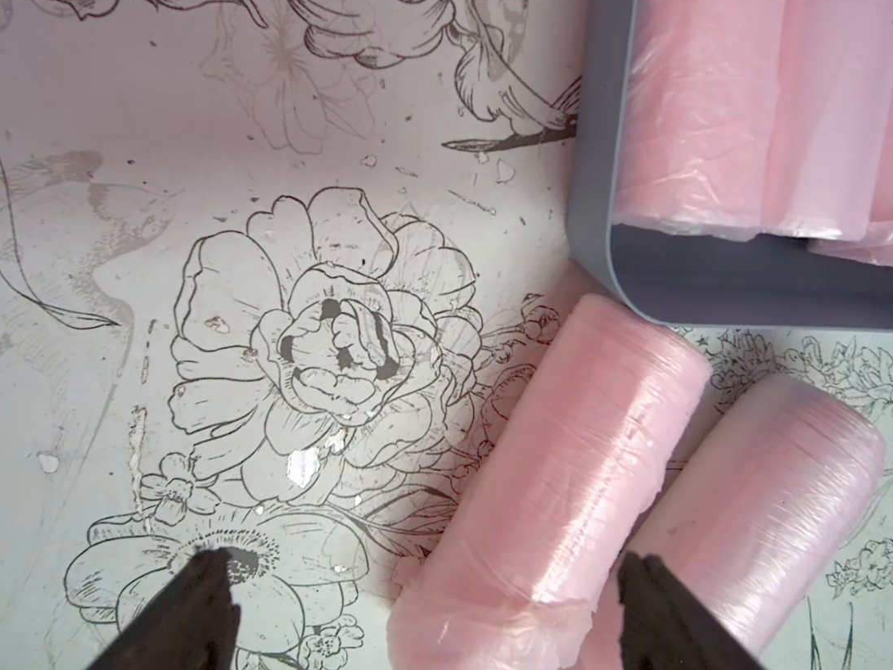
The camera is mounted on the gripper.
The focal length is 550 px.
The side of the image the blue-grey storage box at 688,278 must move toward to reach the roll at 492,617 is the left.
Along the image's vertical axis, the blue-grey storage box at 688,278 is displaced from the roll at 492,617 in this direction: up.
